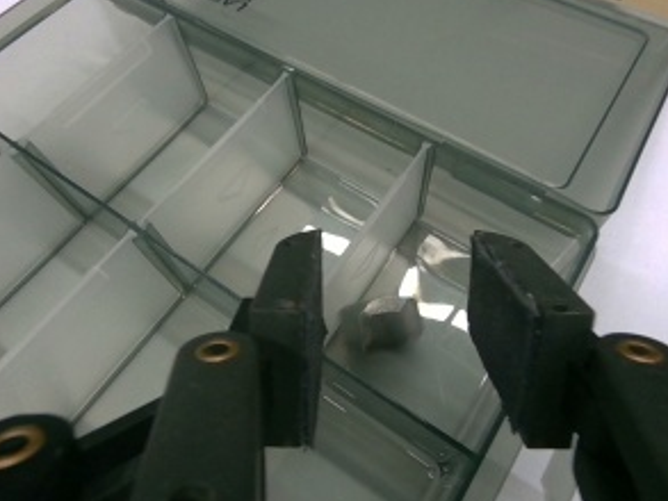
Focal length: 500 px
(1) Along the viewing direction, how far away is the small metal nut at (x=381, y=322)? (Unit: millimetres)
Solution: 127mm.
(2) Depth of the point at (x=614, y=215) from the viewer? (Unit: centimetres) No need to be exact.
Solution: About 17cm.
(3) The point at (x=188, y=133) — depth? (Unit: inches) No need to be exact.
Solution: Around 8in.
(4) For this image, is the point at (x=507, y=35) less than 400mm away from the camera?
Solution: yes
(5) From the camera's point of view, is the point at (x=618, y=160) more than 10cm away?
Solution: yes
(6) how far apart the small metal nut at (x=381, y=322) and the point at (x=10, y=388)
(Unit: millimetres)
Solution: Roughly 89mm.
